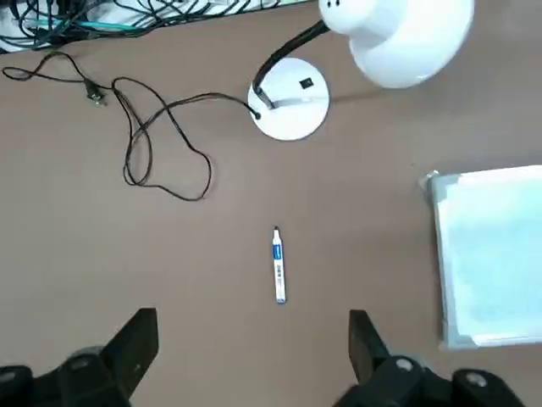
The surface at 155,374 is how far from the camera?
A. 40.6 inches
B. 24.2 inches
B

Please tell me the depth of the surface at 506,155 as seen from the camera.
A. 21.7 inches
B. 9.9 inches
A

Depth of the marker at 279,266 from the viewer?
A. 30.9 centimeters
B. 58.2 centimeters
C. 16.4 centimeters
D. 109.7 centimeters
B

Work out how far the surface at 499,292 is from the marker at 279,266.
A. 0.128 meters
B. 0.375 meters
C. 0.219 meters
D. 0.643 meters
B

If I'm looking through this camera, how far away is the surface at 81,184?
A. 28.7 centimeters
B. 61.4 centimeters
B

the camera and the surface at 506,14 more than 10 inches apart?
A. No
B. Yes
B

